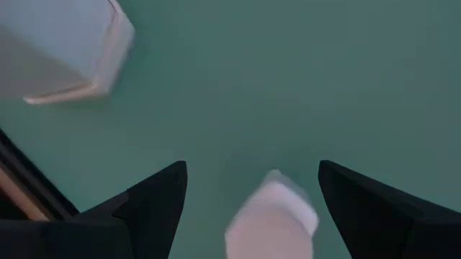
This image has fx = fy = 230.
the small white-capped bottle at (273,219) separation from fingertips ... 26 mm
